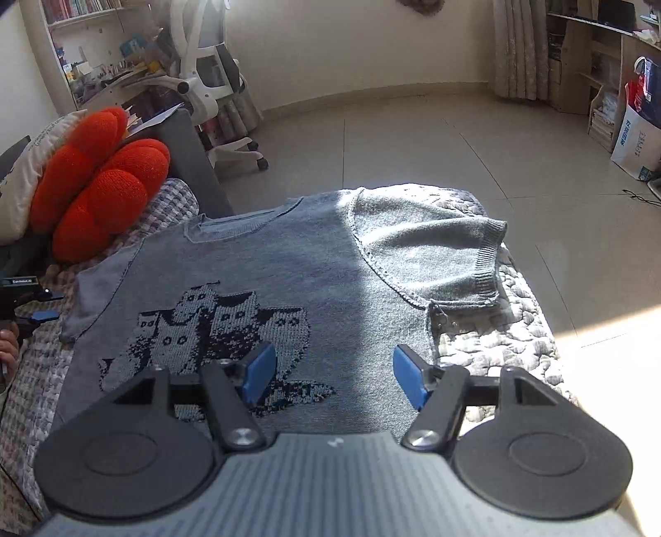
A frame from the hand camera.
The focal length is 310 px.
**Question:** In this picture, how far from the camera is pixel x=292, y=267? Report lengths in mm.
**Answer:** approx. 323 millimeters

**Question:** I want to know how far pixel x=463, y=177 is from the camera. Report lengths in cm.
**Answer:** approx. 107.3 centimeters

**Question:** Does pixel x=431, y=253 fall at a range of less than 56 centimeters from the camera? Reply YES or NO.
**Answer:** YES

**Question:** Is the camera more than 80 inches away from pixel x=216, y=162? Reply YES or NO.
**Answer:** NO

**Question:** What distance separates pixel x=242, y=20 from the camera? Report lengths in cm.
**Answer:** approx. 147.8 centimeters

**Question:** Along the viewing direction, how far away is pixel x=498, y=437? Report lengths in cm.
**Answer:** approx. 5.1 centimeters

